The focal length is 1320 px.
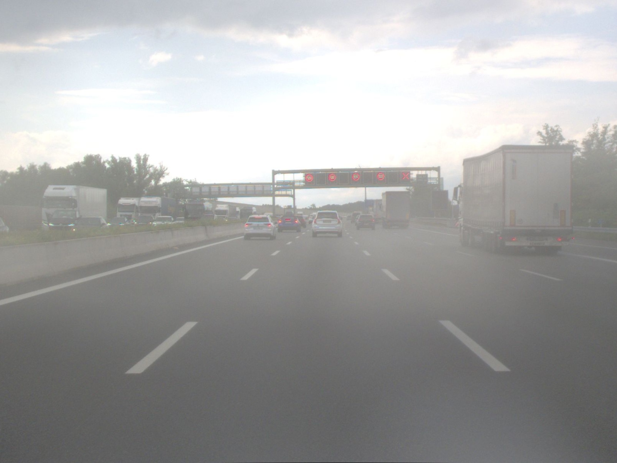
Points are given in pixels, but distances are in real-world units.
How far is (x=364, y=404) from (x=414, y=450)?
2085mm

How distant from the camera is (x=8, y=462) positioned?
807cm

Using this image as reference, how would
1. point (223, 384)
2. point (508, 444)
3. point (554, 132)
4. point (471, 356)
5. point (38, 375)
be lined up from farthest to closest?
point (554, 132)
point (471, 356)
point (38, 375)
point (223, 384)
point (508, 444)

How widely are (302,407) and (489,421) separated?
152 cm

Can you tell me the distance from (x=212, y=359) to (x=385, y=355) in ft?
6.14

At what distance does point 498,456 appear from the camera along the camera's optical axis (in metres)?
8.18

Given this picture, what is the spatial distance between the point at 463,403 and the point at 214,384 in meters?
2.29

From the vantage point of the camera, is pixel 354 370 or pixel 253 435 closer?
pixel 253 435

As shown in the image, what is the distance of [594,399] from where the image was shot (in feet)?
34.7

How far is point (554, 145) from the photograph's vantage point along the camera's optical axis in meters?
46.5

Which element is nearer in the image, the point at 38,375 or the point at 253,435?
the point at 253,435

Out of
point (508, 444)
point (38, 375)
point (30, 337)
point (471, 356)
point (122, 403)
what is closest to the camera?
point (508, 444)

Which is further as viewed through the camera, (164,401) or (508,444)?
(164,401)

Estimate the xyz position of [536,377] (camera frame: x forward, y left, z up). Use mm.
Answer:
(12203, -2109, -1346)

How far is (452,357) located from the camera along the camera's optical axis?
543 inches

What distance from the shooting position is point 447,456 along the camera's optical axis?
26.5ft

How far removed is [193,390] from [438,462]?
3.85m

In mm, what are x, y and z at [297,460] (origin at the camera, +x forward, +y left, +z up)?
(8134, 69, -1395)

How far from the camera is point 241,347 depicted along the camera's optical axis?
14.8 meters

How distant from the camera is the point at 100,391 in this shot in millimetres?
11268

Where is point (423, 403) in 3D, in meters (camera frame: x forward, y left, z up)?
(10.50, -0.91, -1.35)

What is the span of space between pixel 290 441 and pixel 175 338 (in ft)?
23.5

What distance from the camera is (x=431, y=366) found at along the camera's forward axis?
13.0m
